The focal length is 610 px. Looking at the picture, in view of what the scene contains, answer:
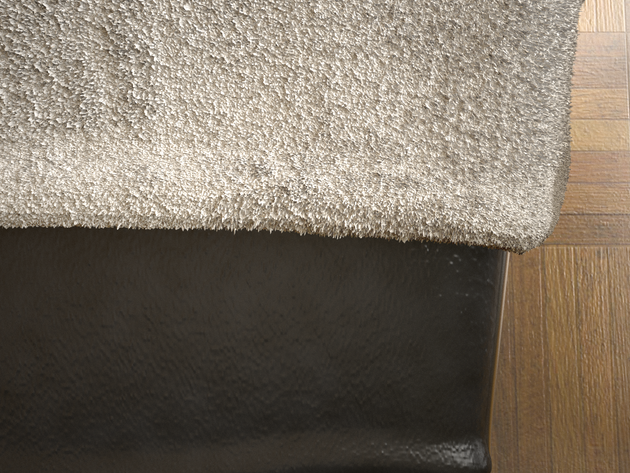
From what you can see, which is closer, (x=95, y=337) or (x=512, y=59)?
(x=512, y=59)

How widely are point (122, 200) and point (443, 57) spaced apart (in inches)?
6.8

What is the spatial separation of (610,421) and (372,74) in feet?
2.01

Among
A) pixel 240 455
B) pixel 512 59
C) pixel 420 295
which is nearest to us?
pixel 512 59

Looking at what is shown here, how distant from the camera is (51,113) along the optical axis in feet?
0.97

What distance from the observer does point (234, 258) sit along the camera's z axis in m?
0.35

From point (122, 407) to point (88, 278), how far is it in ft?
0.28

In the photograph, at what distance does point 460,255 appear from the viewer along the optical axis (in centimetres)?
35

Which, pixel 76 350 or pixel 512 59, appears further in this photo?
pixel 76 350

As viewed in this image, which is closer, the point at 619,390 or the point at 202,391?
the point at 202,391

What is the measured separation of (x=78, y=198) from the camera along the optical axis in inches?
12.0

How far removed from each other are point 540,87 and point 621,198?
501 millimetres

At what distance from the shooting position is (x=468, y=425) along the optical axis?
40cm

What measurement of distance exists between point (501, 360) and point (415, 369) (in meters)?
0.39

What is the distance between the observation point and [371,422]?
392 millimetres

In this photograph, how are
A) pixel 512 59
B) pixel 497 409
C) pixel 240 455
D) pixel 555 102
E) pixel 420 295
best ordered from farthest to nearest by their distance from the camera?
pixel 497 409 → pixel 240 455 → pixel 420 295 → pixel 555 102 → pixel 512 59

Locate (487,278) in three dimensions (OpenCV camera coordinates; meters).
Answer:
(0.10, 0.02, 0.36)

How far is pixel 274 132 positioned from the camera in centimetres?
30

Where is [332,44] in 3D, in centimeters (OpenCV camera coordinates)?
(1, -9, 29)

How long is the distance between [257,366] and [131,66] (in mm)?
188

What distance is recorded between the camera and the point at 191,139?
0.30 m

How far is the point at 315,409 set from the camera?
387 mm

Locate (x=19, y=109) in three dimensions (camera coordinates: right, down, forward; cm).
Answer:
(-14, -6, 29)
